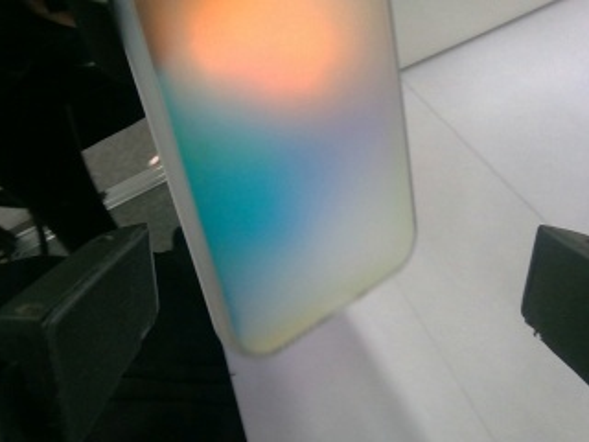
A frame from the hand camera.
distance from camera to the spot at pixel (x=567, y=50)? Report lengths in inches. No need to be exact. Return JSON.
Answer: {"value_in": 12}
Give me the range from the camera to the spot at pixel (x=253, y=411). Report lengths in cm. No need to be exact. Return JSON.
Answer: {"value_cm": 22}
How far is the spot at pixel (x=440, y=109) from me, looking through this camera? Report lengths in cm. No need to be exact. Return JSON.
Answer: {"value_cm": 30}
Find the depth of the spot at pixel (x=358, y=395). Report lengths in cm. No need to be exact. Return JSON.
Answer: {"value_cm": 21}
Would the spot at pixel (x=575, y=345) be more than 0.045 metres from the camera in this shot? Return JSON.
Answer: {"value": true}
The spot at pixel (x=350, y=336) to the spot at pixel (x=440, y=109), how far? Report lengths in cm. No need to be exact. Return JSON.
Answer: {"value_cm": 18}
